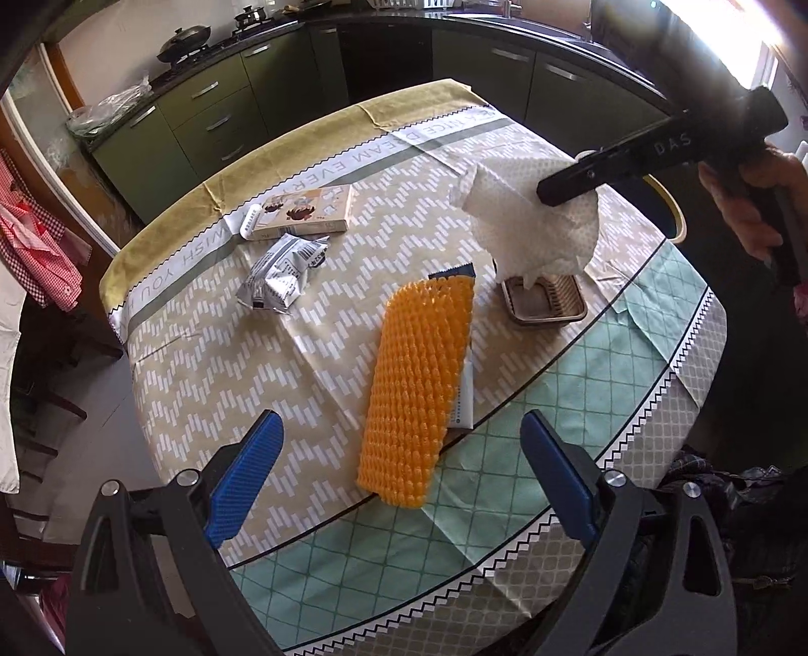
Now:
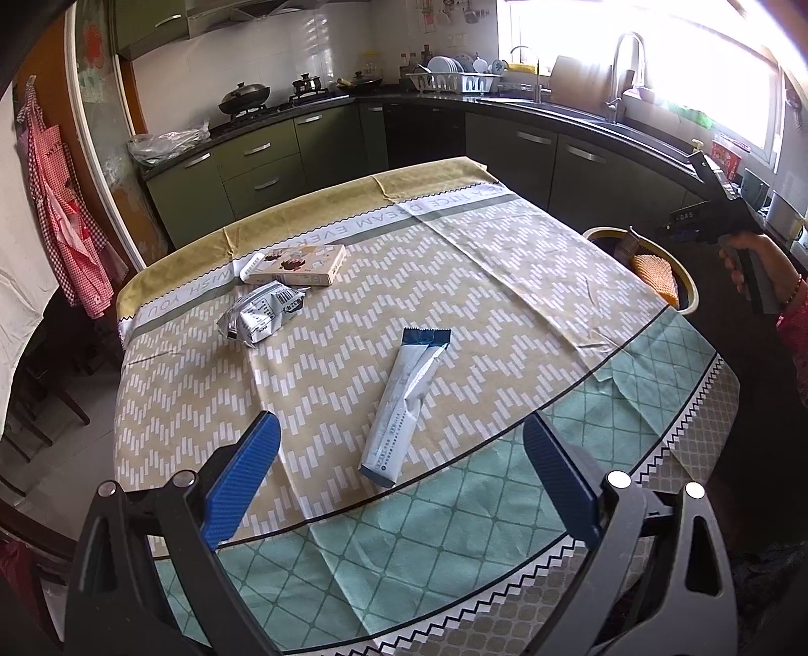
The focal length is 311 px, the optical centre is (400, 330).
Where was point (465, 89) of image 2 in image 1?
[426, 4]
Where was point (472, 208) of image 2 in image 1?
[470, 134]
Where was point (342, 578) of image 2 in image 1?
[440, 522]
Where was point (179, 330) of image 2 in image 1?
[186, 308]
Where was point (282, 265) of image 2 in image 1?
[288, 215]
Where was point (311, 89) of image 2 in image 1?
[255, 20]
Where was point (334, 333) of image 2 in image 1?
[369, 283]
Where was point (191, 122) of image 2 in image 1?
[129, 80]
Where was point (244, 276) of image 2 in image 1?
[245, 233]
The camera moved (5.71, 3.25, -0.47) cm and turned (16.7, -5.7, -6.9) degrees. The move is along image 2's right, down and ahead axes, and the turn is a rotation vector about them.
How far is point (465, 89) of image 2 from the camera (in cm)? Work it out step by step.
In image 1: (426, 4)
Lens distortion: too large to triangulate
Depth by eye ≈ 109.8 cm
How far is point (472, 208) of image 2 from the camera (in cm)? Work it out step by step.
In image 1: (470, 134)
Lens distortion: too large to triangulate
Depth by eye ≈ 40.6 cm
